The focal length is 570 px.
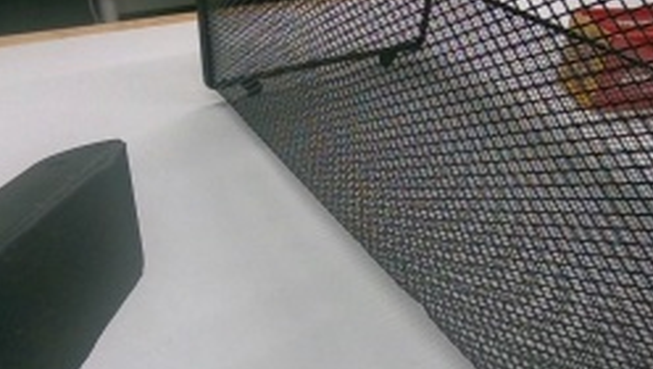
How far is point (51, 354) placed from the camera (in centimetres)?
7.4

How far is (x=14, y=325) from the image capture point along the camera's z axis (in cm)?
6.7

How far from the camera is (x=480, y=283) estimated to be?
0.184 m

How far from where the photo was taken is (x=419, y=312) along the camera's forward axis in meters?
0.219

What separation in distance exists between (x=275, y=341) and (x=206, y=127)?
16.2 cm

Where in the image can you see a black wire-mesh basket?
(496, 101)

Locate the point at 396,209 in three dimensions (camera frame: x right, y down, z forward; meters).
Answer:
(0.027, 0.010, 0.218)

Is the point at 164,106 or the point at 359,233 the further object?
the point at 164,106

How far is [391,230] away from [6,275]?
0.171 m

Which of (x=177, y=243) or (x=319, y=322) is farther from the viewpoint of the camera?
(x=177, y=243)

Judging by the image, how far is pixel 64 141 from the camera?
0.318 m

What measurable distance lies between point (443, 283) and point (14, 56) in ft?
1.161

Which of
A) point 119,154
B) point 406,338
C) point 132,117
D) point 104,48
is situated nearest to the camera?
point 119,154

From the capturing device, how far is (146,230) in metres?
0.257

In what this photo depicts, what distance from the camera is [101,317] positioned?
0.085 metres

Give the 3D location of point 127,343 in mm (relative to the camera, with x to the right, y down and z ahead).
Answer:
(-69, 56, 206)

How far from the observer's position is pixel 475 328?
0.630 feet

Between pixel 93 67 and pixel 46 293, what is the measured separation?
361 millimetres
